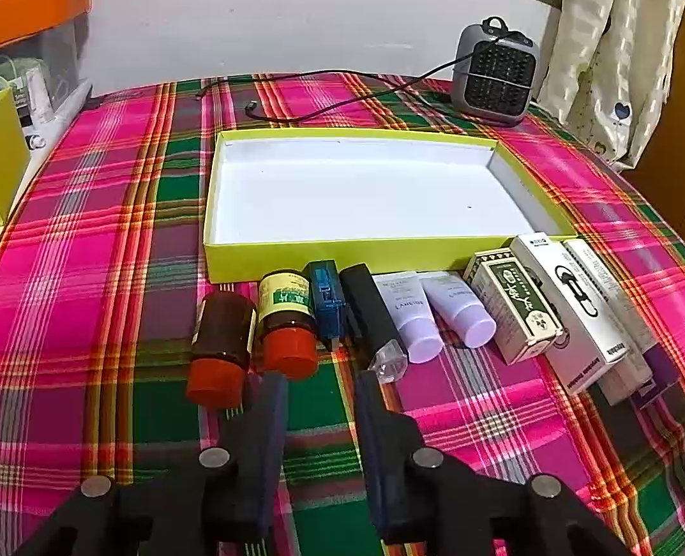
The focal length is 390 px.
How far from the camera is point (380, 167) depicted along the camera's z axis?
356 mm

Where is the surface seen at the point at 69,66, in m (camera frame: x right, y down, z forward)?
(-0.451, -0.358, 0.467)

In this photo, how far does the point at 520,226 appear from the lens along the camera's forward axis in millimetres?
325

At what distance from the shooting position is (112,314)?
8.60 inches

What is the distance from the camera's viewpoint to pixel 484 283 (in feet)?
0.79

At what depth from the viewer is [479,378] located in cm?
21.9

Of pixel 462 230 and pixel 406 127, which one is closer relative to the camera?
pixel 462 230

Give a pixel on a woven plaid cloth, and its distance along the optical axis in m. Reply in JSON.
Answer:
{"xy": [82, 214], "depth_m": 0.278}

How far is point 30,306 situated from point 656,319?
0.51 meters

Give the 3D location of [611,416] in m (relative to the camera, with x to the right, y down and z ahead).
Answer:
(0.181, 0.091, 0.205)

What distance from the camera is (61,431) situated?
0.16 m

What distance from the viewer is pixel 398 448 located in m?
0.09

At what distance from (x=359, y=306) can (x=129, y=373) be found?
137 mm

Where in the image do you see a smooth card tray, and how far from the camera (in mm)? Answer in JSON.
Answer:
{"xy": [260, 261], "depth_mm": 237}

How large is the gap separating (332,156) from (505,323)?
220 mm

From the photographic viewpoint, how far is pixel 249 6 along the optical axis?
0.58m

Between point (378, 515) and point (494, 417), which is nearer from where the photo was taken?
point (378, 515)

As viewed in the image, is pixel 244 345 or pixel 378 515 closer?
pixel 378 515

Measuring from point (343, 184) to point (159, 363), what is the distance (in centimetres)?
20.9
